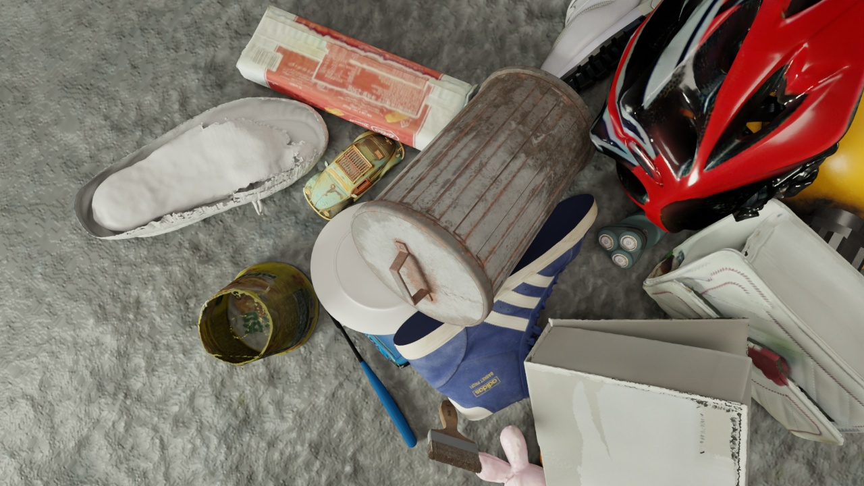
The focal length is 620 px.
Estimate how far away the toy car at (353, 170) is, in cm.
61.4
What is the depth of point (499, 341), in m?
0.538
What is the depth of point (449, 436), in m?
0.560
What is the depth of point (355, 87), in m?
0.590
